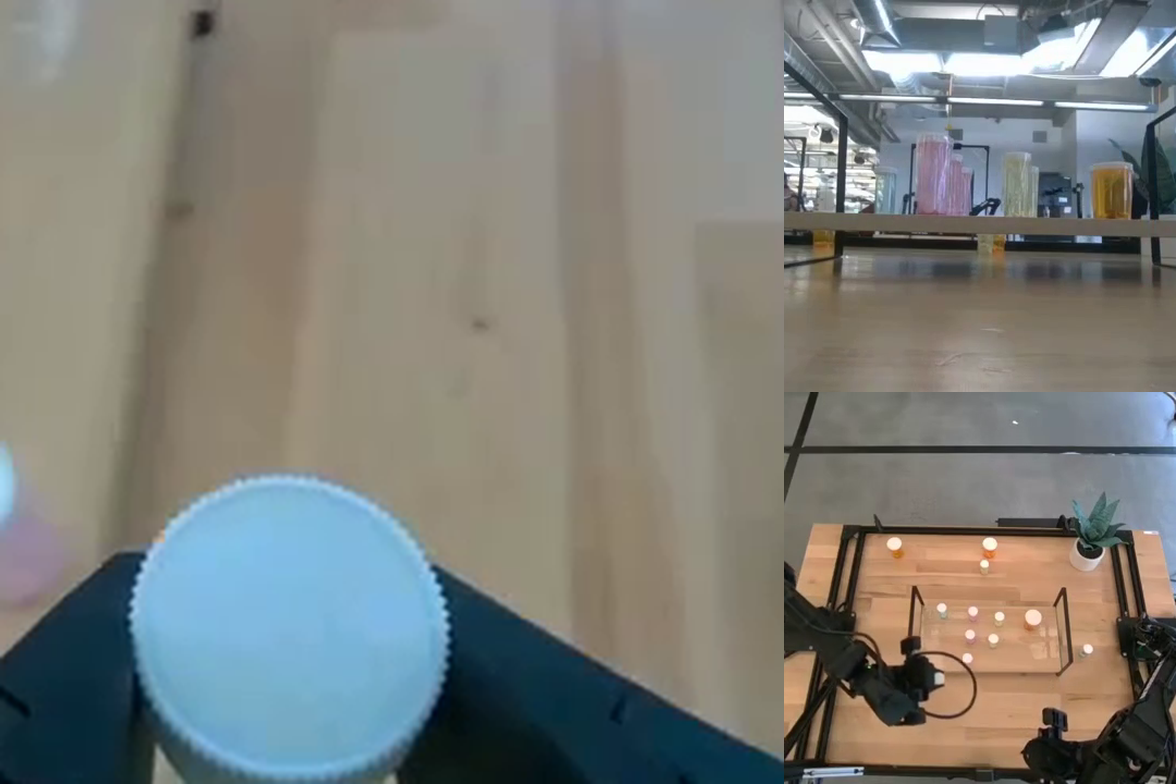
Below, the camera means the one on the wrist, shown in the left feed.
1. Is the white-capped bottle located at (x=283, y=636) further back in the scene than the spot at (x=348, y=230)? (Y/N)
N.
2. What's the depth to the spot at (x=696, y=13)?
Roughly 47.0 cm.
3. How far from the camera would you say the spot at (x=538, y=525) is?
Roughly 35.1 cm.
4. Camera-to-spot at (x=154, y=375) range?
Roughly 35.8 cm.
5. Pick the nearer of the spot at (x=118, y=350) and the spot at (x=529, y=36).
The spot at (x=118, y=350).
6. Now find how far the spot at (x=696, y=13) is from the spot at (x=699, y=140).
Roughly 6.9 cm.
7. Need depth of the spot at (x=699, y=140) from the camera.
Roughly 43.6 cm.
